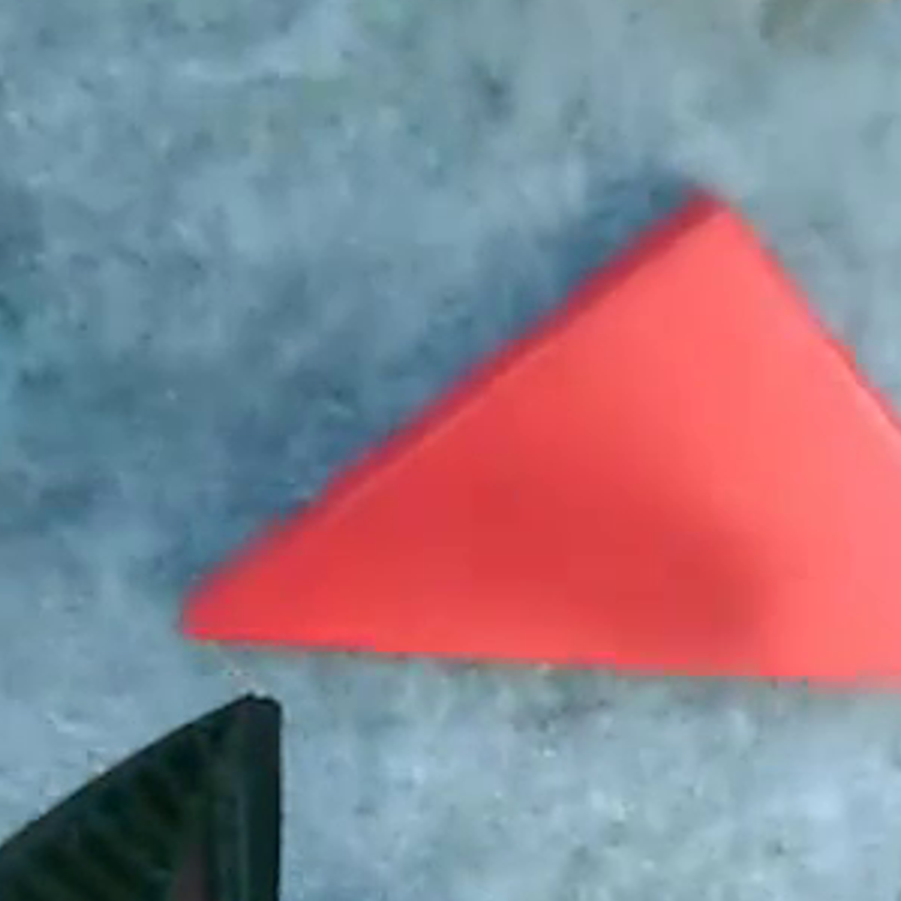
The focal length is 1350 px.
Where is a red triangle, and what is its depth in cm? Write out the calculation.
Location: (671, 485)
Edge pixels: (643, 668), (670, 222)
Size in the image = sqrt((670 - 643)**2 + (668 - 222)**2) = 447 px
True size ~ 4.6 cm
Distance from the camera = focal length * true size / size in the image = 1350 * 4.6 / 447 = 13.9 cm
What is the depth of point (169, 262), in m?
0.131
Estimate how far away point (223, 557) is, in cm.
14.4
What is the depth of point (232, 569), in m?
0.140
